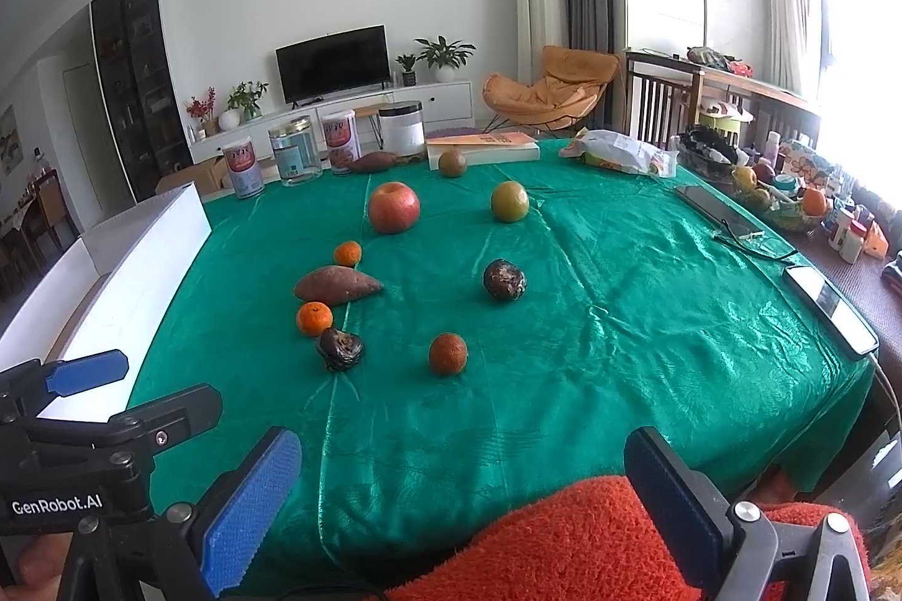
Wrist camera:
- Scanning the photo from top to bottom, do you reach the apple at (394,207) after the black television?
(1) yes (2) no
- 1
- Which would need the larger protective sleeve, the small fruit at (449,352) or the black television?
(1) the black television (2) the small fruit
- 1
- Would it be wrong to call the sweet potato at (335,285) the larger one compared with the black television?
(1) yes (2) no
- 1
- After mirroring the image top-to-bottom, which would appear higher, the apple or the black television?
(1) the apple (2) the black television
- 1
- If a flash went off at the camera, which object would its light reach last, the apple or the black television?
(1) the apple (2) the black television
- 2
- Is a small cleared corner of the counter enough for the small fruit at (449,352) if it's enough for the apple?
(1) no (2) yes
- 2
